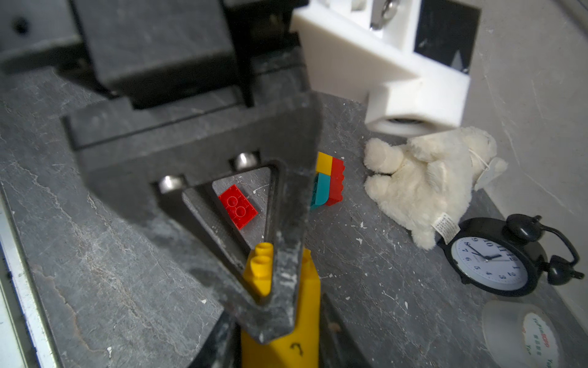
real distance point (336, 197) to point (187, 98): 26.8cm.
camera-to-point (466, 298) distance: 34.9cm.
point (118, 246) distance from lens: 23.1cm.
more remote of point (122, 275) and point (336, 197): Point (336, 197).
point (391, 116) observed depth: 7.3cm.
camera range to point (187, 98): 5.1cm.
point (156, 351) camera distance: 21.3cm.
